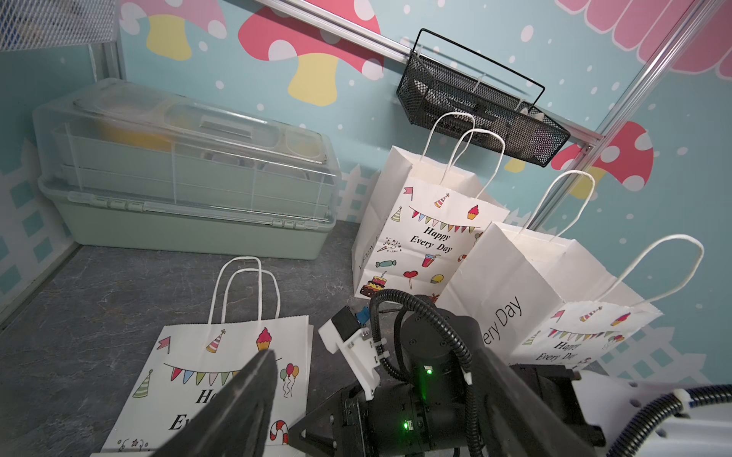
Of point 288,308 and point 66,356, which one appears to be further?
point 288,308

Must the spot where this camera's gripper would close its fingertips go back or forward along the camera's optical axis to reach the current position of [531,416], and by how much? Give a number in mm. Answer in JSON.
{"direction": "back", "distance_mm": 37}

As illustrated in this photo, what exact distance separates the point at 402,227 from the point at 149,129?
408 millimetres

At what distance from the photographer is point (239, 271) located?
1.585 feet

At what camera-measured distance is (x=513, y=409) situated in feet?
0.205

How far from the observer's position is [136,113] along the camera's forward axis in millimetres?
384

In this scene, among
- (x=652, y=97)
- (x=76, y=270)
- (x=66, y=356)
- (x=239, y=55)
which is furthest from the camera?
(x=652, y=97)

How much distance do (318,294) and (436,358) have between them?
346 millimetres

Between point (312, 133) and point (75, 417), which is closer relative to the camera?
point (75, 417)

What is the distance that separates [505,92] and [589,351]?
0.541 m

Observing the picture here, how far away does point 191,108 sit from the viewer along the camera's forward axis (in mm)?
458

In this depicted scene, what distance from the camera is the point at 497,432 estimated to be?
6.1 cm

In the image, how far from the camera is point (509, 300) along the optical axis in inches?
12.81

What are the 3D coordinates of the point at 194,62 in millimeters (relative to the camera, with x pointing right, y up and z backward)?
(-345, 294, -501)

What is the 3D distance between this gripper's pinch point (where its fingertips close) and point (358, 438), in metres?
0.183

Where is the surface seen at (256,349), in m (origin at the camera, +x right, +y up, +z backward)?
(-0.170, -0.179, -0.382)

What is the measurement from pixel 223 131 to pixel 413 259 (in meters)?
0.402

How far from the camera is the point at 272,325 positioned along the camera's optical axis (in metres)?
0.420

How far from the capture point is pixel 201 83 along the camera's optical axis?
0.522 m

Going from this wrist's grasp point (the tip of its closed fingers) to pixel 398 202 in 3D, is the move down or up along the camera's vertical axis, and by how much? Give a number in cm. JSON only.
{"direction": "up", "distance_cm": 8.0}

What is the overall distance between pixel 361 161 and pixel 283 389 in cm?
50.6

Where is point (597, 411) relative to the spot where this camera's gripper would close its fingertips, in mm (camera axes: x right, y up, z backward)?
(184, -93, -110)

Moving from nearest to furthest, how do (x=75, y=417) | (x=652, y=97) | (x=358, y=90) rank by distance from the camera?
1. (x=75, y=417)
2. (x=358, y=90)
3. (x=652, y=97)

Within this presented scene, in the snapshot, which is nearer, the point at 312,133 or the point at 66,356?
the point at 66,356

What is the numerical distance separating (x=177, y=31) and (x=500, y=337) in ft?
2.367

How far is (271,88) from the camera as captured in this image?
554 mm

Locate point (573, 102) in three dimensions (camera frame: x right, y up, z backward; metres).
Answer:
(0.564, 0.311, -0.707)
